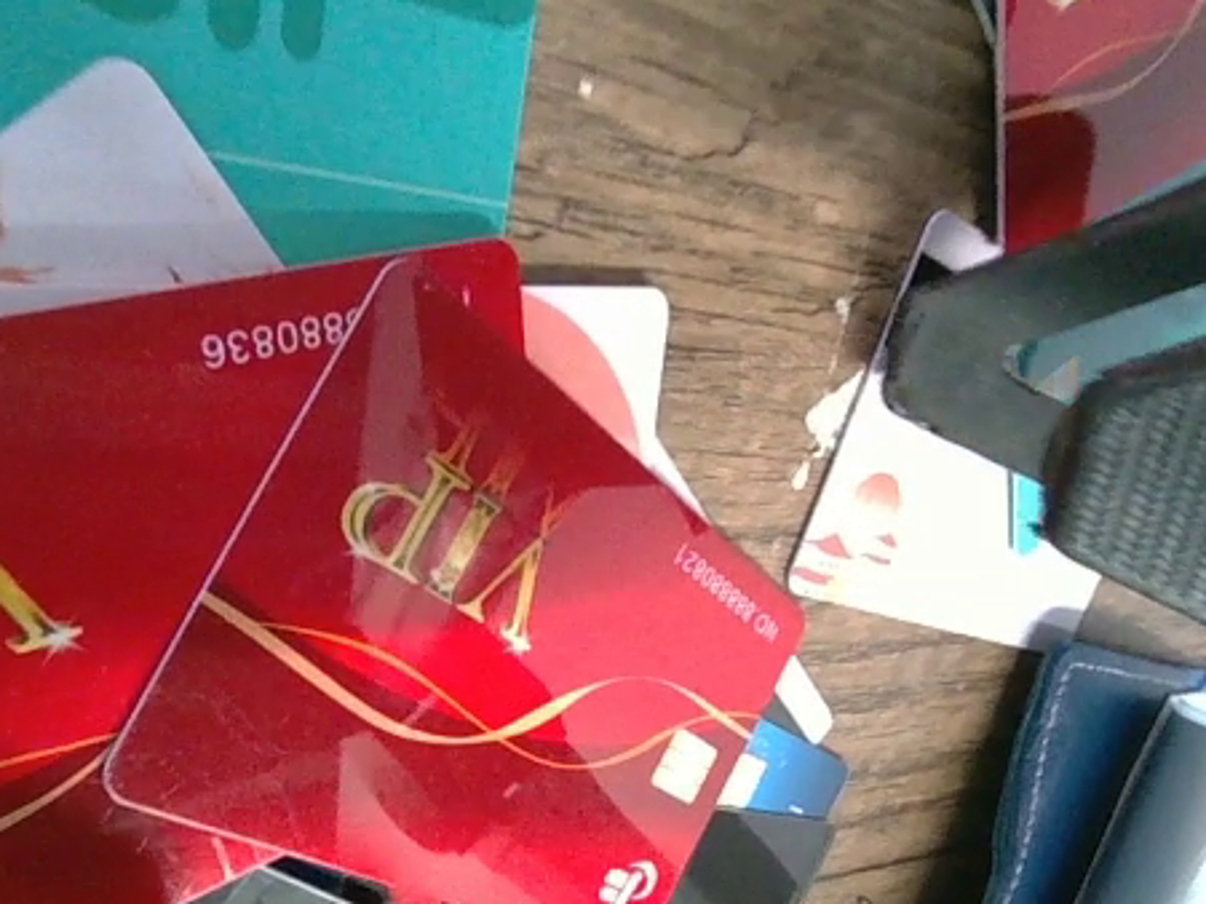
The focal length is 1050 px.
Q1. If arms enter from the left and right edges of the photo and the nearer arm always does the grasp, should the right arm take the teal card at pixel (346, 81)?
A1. no

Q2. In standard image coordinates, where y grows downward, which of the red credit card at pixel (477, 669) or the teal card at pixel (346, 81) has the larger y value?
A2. the red credit card

